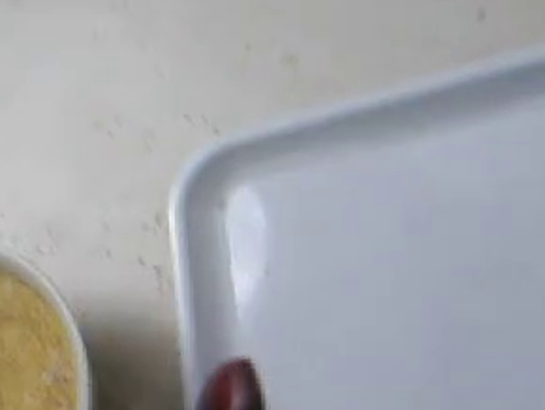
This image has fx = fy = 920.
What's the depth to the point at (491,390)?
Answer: I'd say 301 millimetres.
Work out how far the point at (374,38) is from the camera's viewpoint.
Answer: Roughly 360 millimetres from the viewpoint.
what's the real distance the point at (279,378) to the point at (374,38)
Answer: Close to 134 millimetres.
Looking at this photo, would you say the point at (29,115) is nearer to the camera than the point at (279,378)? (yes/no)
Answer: No
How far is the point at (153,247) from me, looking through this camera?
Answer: The point at (153,247) sits about 359 millimetres away.
